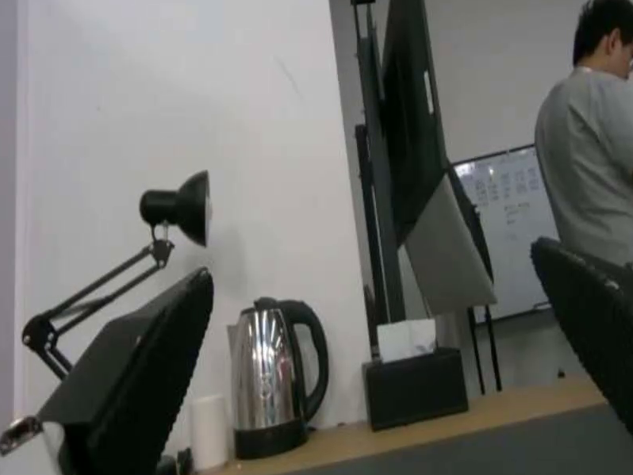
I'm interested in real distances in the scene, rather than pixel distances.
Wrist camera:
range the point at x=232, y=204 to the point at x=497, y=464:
28.1 in
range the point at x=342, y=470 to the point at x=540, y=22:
136.3 in
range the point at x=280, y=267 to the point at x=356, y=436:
13.4 in
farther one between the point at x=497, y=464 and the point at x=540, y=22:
the point at x=540, y=22
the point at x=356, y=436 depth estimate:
29.6 in
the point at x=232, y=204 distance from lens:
37.9 in
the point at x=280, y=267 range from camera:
36.7 in
